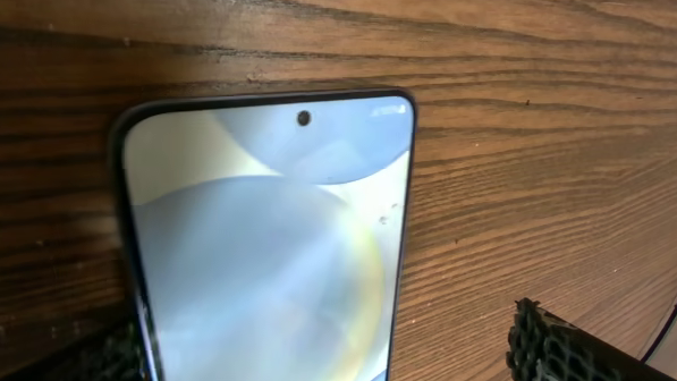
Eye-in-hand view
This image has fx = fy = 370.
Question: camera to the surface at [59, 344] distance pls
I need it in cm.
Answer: 8.7 centimetres

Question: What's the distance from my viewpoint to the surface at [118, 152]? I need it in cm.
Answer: 7.9 centimetres

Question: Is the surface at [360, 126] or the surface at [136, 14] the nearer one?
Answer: the surface at [136, 14]

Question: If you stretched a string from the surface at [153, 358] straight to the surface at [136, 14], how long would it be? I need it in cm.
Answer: 7.9 centimetres

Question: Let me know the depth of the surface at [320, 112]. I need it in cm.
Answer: 9.6 centimetres

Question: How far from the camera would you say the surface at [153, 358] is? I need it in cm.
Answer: 9.1 centimetres

